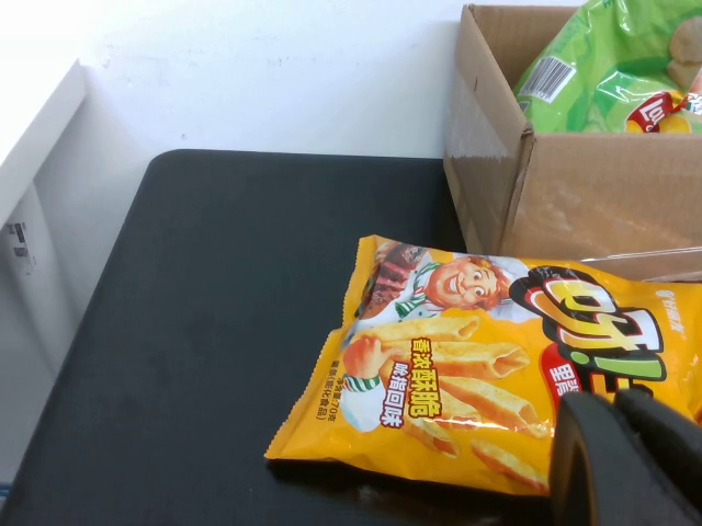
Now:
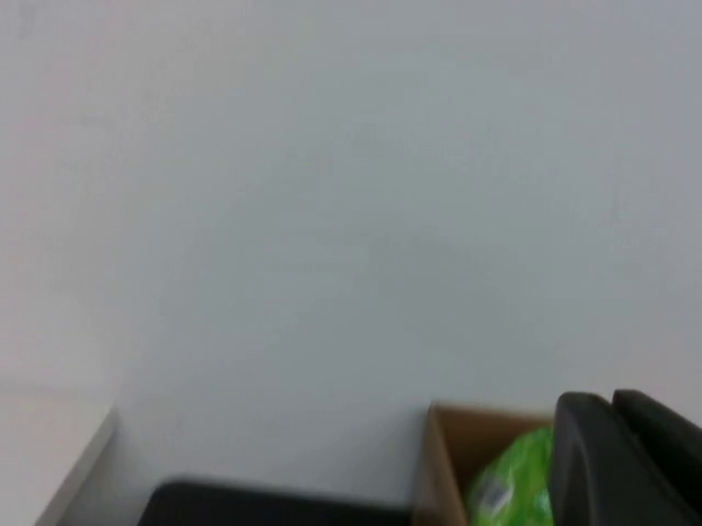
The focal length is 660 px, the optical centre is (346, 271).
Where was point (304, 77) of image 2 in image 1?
out of view
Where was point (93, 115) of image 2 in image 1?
out of view
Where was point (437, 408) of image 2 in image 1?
[472, 7]
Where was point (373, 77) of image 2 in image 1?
out of view
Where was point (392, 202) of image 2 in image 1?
out of view
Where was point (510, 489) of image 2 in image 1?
[571, 70]
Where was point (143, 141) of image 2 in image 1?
out of view
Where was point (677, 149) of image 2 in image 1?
out of view
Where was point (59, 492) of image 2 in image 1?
[29, 143]
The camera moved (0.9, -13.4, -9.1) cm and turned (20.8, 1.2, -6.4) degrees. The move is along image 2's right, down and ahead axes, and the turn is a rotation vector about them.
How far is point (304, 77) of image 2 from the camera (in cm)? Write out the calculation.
Same point in image 1: out of view, so can't triangulate
Estimated depth ≈ 56.6 cm
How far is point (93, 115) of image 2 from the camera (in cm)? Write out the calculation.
Same point in image 1: out of view, so can't triangulate
Estimated depth ≈ 58.2 cm
